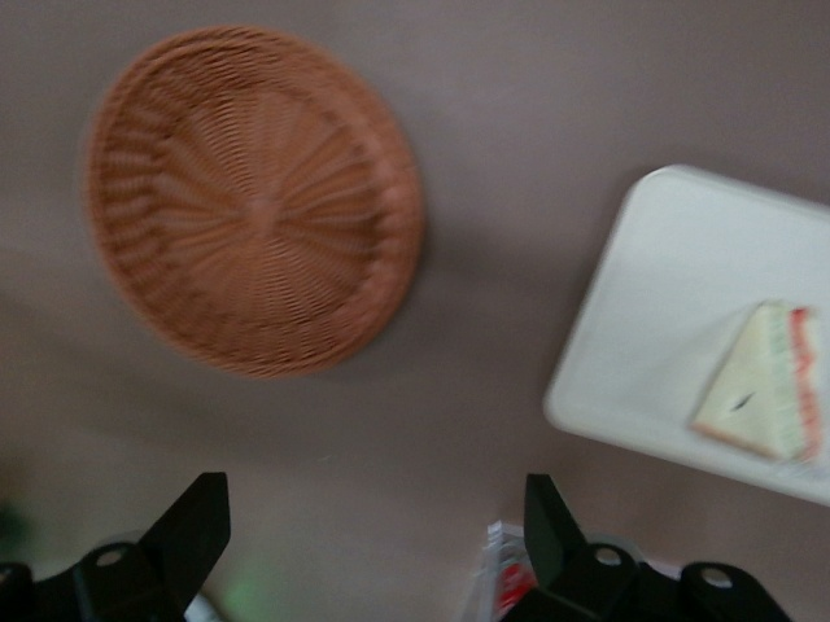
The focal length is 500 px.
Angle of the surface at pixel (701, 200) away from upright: 90 degrees
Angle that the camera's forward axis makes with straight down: 19 degrees
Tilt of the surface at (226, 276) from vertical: 87 degrees
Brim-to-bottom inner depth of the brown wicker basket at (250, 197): 4.3 cm
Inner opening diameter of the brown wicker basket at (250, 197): 27.3 cm
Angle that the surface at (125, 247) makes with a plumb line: 31 degrees
